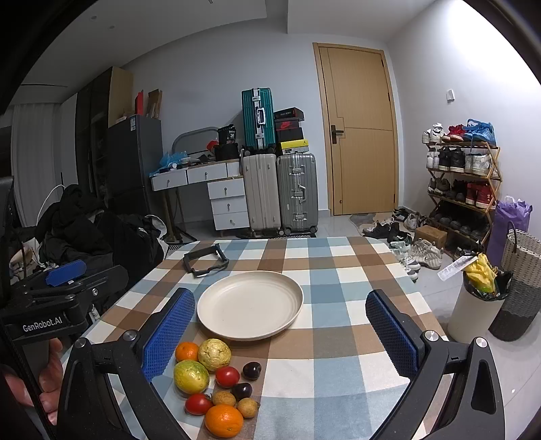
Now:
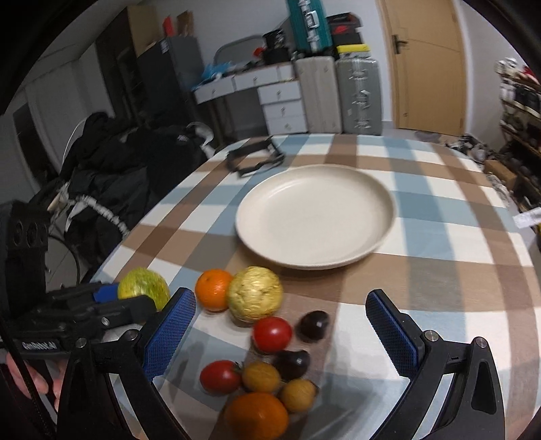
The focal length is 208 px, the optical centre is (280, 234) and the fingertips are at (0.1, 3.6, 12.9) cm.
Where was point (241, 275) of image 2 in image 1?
[205, 342]
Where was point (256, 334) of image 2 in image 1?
[217, 377]
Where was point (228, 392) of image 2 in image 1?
[204, 412]
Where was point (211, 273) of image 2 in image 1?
[185, 344]
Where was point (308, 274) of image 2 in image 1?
[246, 343]
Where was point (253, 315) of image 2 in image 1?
[215, 364]
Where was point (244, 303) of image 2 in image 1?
[210, 357]
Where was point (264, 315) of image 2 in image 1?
[221, 365]
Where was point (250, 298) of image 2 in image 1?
[213, 354]
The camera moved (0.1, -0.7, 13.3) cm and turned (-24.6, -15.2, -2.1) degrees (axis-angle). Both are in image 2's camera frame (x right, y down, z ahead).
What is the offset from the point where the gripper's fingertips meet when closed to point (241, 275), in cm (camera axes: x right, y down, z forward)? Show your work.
Match in image 1: (205, 342)
Lens distortion: too large to triangulate
Estimated depth ~ 16.4 cm
Right of the camera = (x - centre x) * depth / focal length = (241 - 280) * 16.4 / 208 = -3.1 cm
Down from the camera = (y - centre y) * depth / focal length = (275 - 234) * 16.4 / 208 = 3.2 cm
From the fingertips = (right, down, depth) - fingertips = (-3.1, 3.2, 16.4) - (0.1, 3.6, 12.9) = (-3.2, -0.4, 3.5) cm
Would the fingertips close on that exact spot? no
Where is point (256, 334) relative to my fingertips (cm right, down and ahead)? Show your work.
Match in image 1: (217, 377)
Lens distortion: too large to triangulate
Estimated depth ~ 14.6 cm
Right of the camera ~ -1.9 cm
Down from the camera ~ 7.7 cm
From the fingertips = (right, down, depth) - fingertips = (-1.9, 7.7, 14.6) - (0.1, 3.6, 12.9) = (-2.0, 4.1, 1.7) cm
Would the fingertips close on that exact spot? no
